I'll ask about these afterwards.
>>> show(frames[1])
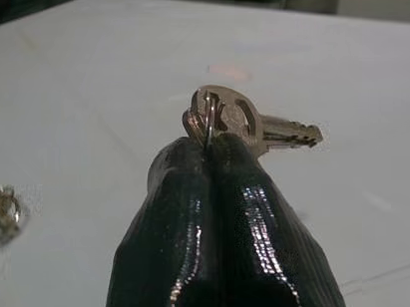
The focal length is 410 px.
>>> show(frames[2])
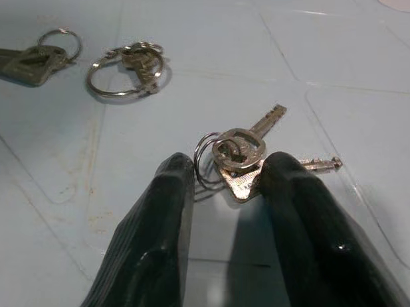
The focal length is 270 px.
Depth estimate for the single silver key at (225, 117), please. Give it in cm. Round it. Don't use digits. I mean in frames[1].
Eleven centimetres
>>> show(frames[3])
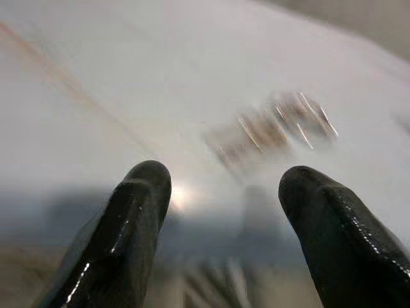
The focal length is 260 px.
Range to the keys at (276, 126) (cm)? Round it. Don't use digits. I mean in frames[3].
Eighteen centimetres
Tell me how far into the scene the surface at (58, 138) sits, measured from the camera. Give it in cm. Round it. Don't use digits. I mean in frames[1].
Twenty-eight centimetres
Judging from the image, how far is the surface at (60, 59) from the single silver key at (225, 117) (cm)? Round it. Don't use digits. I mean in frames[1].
Thirty-eight centimetres
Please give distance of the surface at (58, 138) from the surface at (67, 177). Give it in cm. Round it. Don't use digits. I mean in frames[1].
Six centimetres
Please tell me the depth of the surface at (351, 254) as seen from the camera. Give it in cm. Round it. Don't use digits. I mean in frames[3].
Six centimetres
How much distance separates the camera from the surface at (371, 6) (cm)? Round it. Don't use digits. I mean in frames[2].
Twenty-four centimetres
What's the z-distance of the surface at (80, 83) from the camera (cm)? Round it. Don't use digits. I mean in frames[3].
Sixteen centimetres
